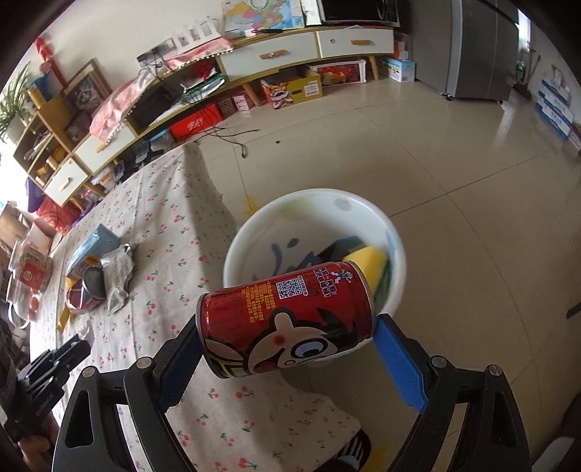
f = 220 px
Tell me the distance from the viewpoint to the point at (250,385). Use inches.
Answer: 7.0 inches
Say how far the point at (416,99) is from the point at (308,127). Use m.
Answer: 0.666 meters
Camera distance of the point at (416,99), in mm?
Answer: 839 millimeters
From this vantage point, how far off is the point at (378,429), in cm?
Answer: 35.0 centimeters
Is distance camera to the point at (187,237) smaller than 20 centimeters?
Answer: Nope
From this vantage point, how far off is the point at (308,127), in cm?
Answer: 81.9 centimeters
